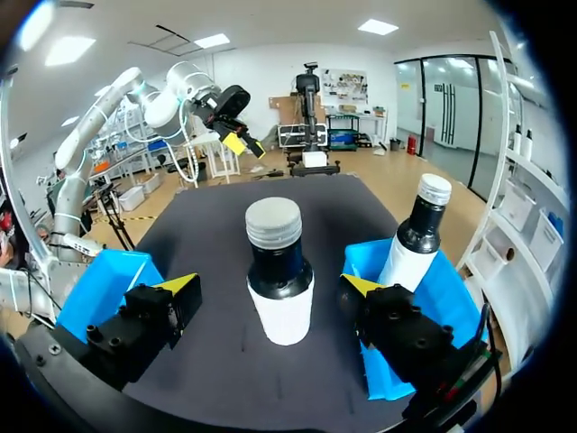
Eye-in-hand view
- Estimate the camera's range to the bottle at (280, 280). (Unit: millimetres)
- 146 mm
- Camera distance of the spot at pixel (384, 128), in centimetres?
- 369.4 cm
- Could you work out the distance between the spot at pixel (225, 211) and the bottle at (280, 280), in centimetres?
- 41.0 cm
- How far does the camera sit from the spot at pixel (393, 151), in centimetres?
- 353.0 cm
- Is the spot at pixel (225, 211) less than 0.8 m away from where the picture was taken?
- yep
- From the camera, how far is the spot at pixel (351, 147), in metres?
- 3.581 m
